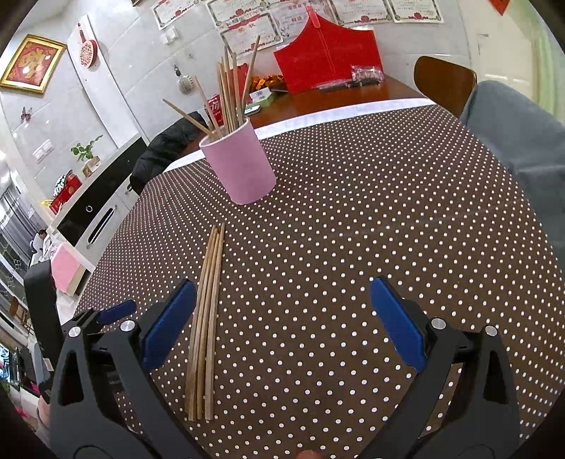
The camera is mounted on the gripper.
> The red folder at pixel (328, 57) is how far from the camera?
656 mm
> How far off is pixel (264, 96) from whoever took this picture?
858 mm
> From this vantage point, how far off is pixel (270, 204)?
305 mm
> Estimate how far from the lens pixel (108, 221) is.
962 mm
> Would pixel (345, 293) be farther from the viewpoint than pixel (247, 149)? Return a boolean.
False
> What's the z-distance of pixel (340, 153) from the camera?
336 mm
> Give me the direct distance from the red folder at pixel (328, 57) to pixel (247, 149).
679 mm
